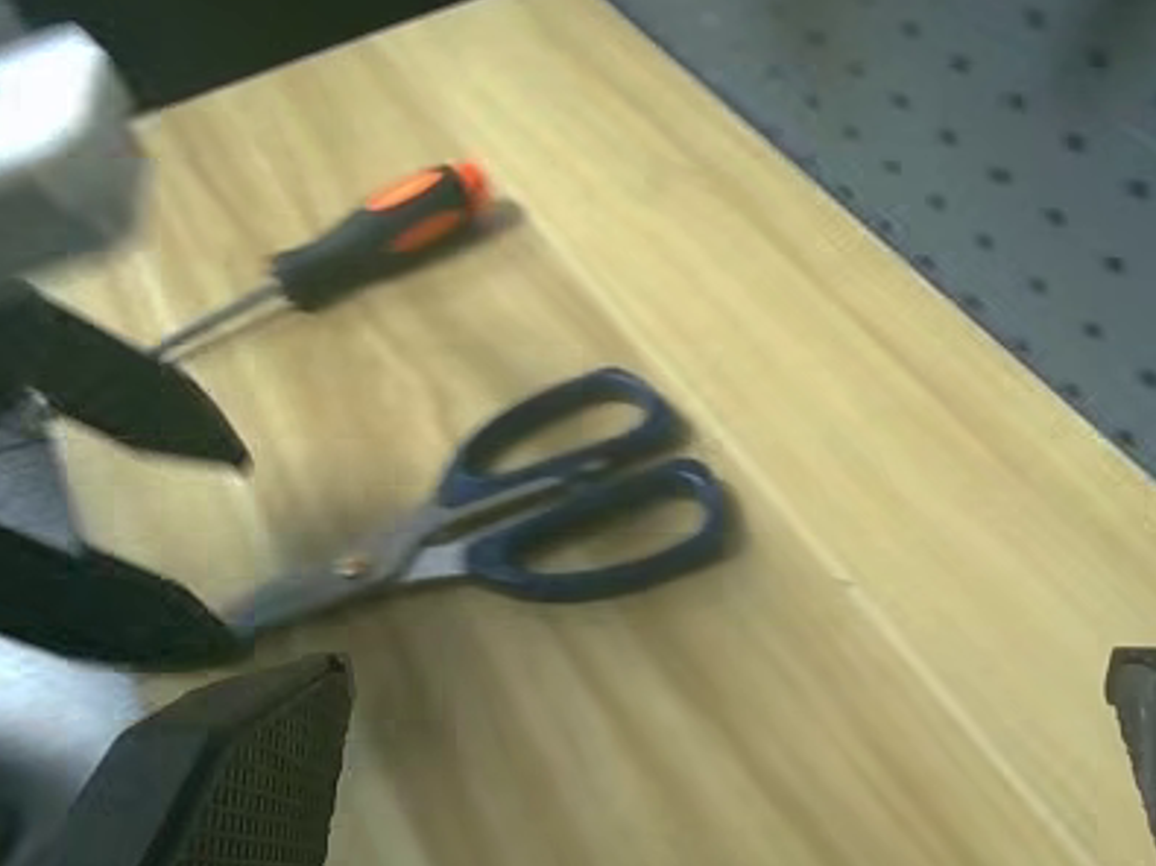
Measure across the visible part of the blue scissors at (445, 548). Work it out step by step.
Physical span ≈ 14.2 cm
Edges: (239, 631), (668, 460)
Span in the image = √((668 − 239)² + (631 − 460)²) = 462 px
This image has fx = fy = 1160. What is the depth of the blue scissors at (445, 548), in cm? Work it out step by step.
Distance from the camera = focal length × physical span ÷ span in the image = 1160 × 14.2 ÷ 462 = 35.7 cm
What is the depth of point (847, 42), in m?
0.384
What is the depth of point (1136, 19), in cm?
27.7
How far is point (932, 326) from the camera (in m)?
0.392
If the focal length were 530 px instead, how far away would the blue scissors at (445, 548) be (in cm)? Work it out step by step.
Distance from the camera = focal length × physical span ÷ span in the image = 530 × 14.2 ÷ 462 = 16.3 cm
